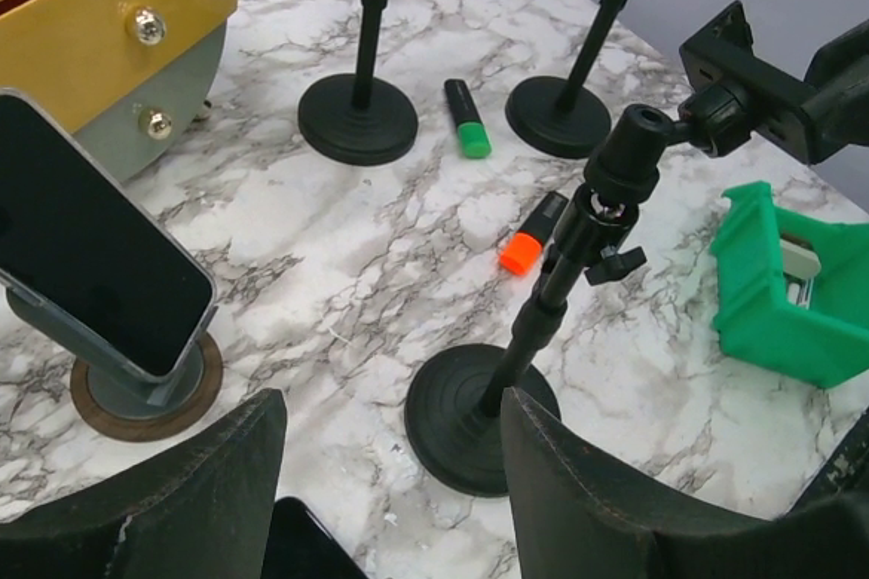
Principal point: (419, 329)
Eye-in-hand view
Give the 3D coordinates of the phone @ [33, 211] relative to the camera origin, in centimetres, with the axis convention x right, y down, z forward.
(-17.7, -5.4, 26.5)
